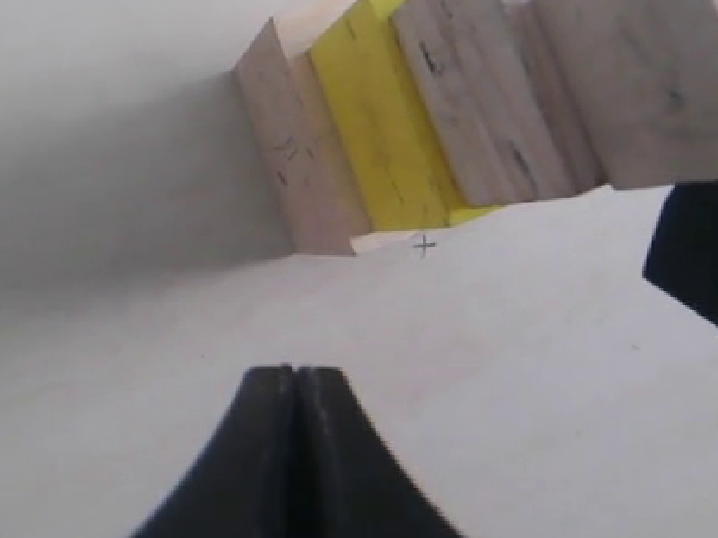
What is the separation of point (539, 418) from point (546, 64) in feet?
0.781

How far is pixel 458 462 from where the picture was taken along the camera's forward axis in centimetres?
35.6

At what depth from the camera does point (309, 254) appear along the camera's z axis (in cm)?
31.1

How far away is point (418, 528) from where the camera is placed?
0.264 feet

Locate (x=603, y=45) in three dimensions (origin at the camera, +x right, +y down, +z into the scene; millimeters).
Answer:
(40, -37, 141)

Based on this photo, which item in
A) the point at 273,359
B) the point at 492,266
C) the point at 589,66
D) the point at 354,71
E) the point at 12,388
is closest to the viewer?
the point at 589,66

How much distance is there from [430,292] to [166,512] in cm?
27.4

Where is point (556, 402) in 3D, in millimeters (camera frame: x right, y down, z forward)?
(82, 55, 369)

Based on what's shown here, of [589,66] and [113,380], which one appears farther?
[113,380]

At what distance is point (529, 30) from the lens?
0.153 meters

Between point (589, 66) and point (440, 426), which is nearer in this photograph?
point (589, 66)

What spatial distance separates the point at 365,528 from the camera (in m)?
0.080

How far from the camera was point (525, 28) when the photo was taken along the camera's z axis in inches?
6.03

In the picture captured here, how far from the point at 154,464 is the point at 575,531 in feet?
0.582

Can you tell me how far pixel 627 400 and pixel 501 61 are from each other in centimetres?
25.4

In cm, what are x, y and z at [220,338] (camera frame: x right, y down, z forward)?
(-5.3, 2.7, 32.5)

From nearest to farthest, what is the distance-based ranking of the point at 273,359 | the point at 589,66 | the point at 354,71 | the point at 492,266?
the point at 589,66, the point at 354,71, the point at 273,359, the point at 492,266

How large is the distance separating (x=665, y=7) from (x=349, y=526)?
0.088m

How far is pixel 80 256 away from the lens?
0.308 metres

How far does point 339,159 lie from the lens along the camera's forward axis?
0.253 metres

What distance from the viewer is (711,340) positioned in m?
0.391
